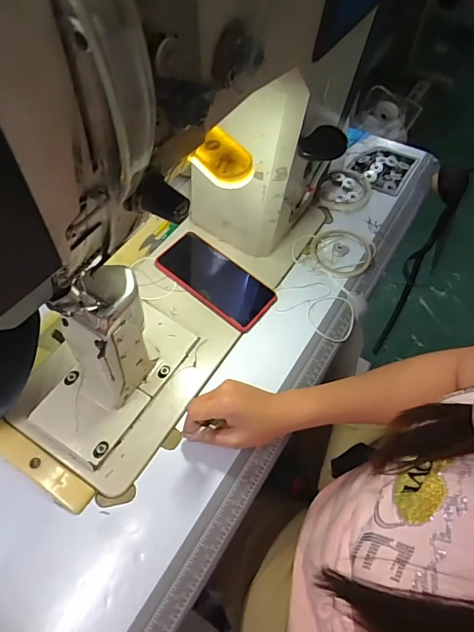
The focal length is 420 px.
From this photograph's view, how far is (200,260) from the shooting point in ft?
2.949

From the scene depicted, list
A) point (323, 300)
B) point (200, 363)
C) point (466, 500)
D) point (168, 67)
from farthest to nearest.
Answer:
point (323, 300) > point (200, 363) > point (466, 500) > point (168, 67)

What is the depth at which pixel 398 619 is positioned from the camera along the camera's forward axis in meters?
0.235

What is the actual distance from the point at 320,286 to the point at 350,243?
0.314ft

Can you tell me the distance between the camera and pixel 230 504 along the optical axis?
0.454 meters

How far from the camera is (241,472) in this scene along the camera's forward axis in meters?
0.467

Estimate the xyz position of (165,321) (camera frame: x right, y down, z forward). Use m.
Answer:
(-0.093, 0.007, 0.552)

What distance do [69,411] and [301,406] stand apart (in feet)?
0.867

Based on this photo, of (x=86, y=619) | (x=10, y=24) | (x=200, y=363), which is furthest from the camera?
(x=200, y=363)

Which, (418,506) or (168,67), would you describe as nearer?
(168,67)

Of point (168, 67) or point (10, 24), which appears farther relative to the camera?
point (168, 67)

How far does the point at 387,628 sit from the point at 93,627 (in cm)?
28.6

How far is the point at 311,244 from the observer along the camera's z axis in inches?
25.14

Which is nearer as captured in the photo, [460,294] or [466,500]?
[466,500]

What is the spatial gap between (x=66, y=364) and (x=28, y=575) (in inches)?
8.62

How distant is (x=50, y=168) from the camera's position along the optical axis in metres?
0.196

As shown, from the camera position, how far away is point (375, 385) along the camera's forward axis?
1.582ft

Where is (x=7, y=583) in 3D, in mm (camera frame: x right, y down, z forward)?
(-224, 261, 412)

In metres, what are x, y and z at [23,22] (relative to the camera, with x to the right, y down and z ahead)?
(-0.077, -0.106, 0.152)

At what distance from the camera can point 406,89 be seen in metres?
2.065

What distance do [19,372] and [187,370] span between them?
0.187 meters

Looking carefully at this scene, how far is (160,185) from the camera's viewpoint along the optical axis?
253mm

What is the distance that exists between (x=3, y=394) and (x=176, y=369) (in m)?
0.192
